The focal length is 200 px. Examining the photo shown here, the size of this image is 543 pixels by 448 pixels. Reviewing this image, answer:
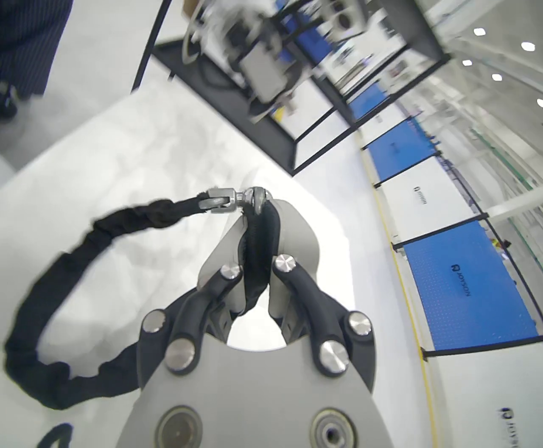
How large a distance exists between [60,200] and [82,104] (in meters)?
0.973

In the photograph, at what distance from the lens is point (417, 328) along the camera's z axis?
2.162 m

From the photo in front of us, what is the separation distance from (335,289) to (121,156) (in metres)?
0.423

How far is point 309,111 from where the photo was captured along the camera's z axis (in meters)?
2.695

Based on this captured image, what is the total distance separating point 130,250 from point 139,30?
1757 millimetres

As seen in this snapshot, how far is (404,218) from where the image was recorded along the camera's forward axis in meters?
2.967

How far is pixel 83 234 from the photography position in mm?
209

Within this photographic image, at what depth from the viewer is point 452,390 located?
1686mm

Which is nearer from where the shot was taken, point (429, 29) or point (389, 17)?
point (429, 29)

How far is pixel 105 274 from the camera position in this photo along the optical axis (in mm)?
207

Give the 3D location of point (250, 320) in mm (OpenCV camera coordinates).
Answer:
(-16, 148, 289)

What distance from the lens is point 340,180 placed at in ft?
8.334

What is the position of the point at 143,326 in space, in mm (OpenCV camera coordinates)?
(-42, 39, 71)

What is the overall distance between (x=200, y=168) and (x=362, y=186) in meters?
3.271

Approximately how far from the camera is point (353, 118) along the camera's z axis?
74.8 cm

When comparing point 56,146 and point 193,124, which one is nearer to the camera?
point 56,146

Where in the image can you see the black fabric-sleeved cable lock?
[105, 228]

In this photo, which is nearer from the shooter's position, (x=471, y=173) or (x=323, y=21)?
(x=323, y=21)
